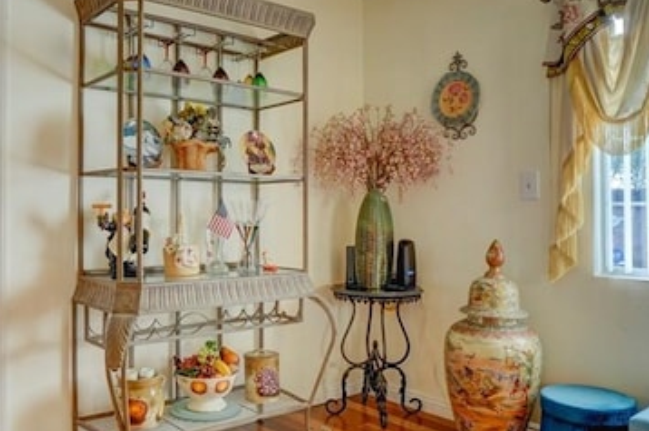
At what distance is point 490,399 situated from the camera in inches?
112

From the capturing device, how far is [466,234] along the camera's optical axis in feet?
11.2

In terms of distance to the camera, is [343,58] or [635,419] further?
[343,58]

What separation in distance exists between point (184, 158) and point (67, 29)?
0.76m

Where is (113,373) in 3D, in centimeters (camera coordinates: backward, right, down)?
(-260, -90, 68)

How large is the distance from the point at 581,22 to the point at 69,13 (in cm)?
224

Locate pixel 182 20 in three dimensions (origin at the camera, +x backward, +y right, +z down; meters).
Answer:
(-2.93, -0.69, -0.95)

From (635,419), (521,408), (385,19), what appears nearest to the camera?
(635,419)

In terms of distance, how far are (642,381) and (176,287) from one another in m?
1.95

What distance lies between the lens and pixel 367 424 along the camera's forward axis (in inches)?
131

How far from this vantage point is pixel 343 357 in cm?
378

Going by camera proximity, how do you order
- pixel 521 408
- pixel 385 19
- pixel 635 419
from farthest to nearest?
pixel 385 19
pixel 521 408
pixel 635 419

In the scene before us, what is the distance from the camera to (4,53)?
240 centimetres

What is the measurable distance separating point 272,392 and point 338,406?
2.39 feet

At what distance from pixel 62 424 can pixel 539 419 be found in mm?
2178

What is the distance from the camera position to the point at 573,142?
289cm

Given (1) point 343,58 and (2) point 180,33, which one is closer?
(2) point 180,33

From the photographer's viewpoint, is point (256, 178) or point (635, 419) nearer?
point (635, 419)

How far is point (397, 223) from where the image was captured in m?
3.74

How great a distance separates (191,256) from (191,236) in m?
0.46

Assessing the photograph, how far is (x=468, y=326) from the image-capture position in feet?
9.70

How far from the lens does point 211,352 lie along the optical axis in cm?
284

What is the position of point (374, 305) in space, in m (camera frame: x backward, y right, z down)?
(-3.76, 0.28, 0.52)
